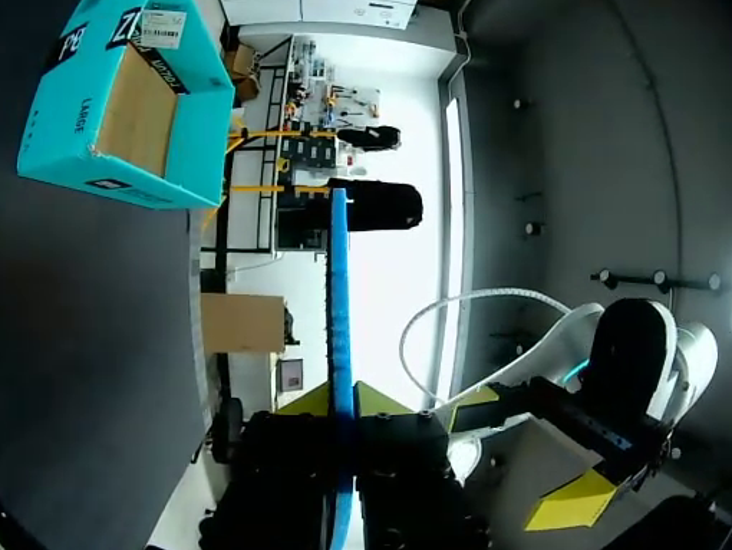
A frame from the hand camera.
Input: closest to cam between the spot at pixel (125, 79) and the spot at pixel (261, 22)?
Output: spot at pixel (125, 79)
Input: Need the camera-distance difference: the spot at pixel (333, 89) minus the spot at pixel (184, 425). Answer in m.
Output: 2.34
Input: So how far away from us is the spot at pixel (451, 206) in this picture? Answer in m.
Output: 3.09
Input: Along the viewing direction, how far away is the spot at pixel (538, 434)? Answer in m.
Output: 2.46
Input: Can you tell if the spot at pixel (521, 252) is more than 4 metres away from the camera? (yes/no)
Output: no
